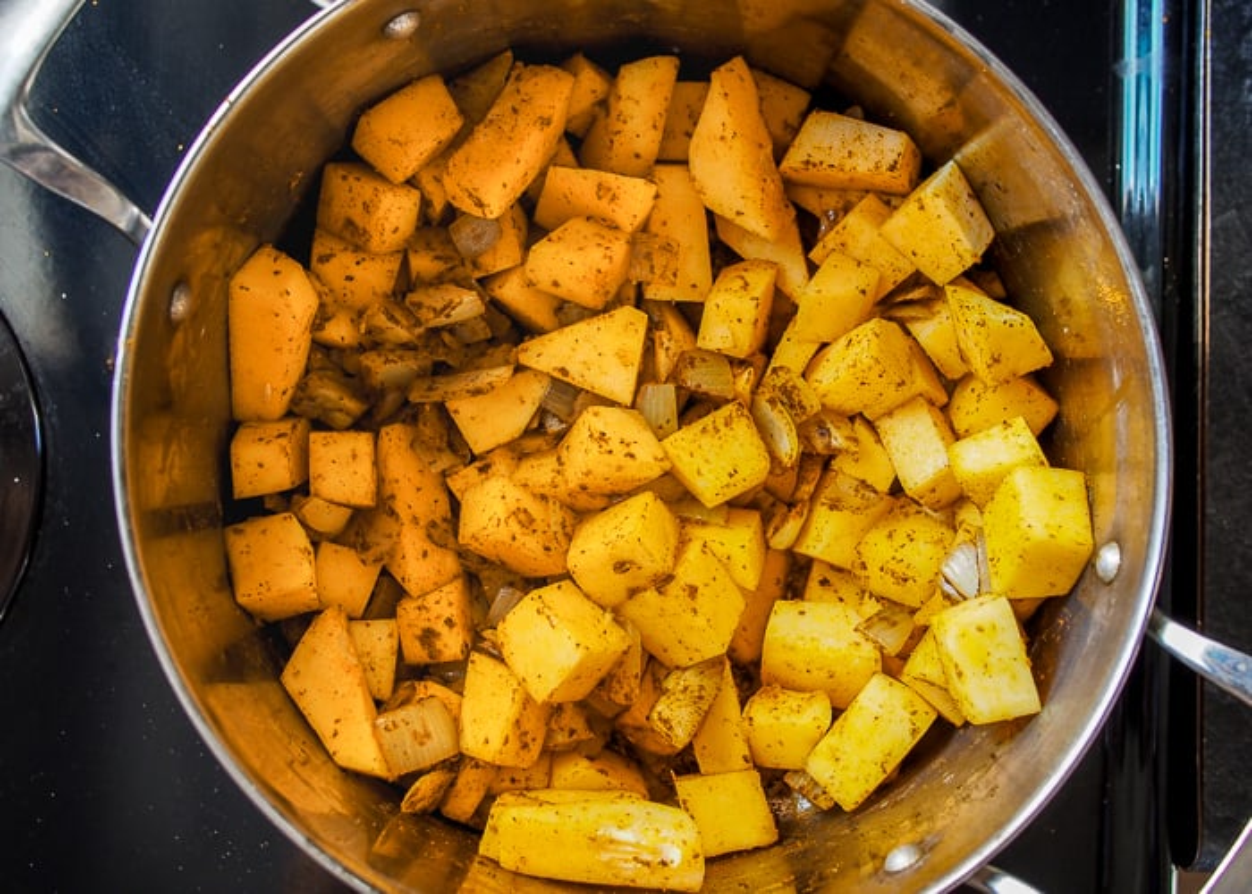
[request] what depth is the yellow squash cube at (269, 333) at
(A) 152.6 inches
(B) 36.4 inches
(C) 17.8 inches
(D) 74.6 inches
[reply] C
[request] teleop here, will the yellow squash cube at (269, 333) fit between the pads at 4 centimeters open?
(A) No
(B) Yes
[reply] B
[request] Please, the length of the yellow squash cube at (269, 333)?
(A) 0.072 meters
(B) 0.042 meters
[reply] B
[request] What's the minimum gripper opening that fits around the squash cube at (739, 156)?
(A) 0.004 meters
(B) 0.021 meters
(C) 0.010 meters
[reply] B
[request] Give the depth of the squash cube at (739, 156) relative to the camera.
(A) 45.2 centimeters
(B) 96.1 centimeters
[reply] A
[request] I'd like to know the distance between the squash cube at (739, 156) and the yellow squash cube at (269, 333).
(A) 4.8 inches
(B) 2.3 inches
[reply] A
